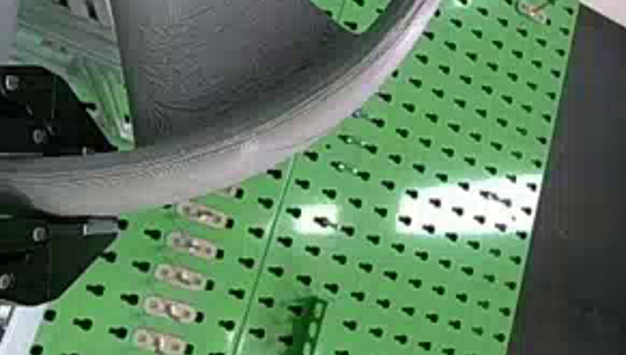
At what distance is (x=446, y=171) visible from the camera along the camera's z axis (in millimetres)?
864

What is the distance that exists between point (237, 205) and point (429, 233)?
35.1cm

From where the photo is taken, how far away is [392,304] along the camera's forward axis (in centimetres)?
80.8

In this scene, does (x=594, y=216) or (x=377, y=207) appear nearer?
(x=377, y=207)

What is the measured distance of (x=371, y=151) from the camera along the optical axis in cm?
83.4

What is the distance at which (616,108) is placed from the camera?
1127 mm

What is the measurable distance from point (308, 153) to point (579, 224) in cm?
69.1

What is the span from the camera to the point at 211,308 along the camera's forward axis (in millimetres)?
711

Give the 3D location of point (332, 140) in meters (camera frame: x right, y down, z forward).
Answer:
(0.033, -0.062, 0.798)

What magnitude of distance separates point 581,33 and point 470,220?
58.8cm

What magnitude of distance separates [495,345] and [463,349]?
0.234ft

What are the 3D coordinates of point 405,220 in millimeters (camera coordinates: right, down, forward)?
(166, 78, 840)

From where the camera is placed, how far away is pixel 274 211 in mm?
755

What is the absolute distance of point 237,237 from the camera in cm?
73.4

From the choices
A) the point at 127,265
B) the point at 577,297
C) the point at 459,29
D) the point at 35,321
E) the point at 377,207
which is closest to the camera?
the point at 35,321

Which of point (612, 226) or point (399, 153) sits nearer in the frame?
point (399, 153)

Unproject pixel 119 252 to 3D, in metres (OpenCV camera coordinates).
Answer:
(-0.287, 0.112, 0.678)

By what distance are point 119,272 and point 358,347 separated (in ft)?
1.336

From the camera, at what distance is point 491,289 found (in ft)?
2.870

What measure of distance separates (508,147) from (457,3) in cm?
29.5

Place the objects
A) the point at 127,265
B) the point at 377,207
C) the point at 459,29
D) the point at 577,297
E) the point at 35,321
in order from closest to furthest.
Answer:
the point at 35,321 < the point at 127,265 < the point at 377,207 < the point at 459,29 < the point at 577,297

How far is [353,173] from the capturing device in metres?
0.805
